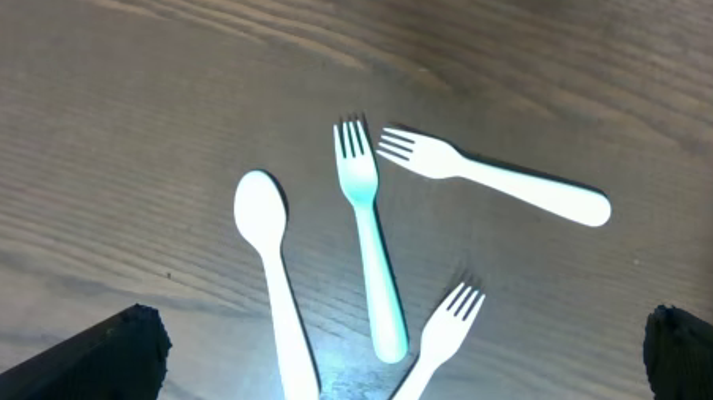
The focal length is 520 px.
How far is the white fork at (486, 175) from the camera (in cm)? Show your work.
True span ≈ 16.2 cm
Edges: (381, 141), (609, 216)
Span in the image = sqrt((609 - 381)^2 + (216 - 141)^2) = 240 px
Distance from the camera = focal length * true span / span in the image = 520 * 16.2 / 240 = 35.1 cm
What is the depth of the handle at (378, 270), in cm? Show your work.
True span ≈ 10.3 cm
Edges: (368, 207), (394, 363)
Span in the image = sqrt((394 - 368)^2 + (363 - 207)^2) = 158 px
Distance from the camera = focal length * true span / span in the image = 520 * 10.3 / 158 = 33.9 cm
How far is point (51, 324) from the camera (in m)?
0.345
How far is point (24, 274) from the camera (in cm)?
34.9
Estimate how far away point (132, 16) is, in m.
0.368
